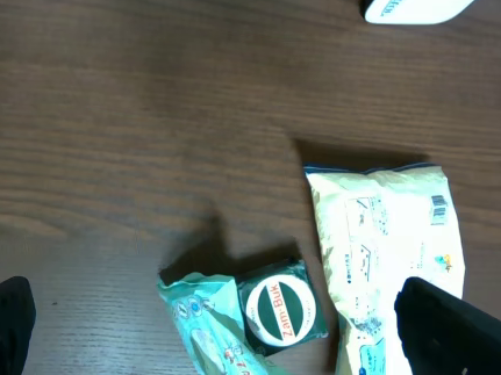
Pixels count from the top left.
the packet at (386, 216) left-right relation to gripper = right
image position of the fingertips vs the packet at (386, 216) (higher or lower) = lower
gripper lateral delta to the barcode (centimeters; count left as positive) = -17.7
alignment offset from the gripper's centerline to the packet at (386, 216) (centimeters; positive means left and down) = -12.8, 8.2
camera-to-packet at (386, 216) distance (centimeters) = 27.6
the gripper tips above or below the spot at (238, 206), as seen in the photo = below
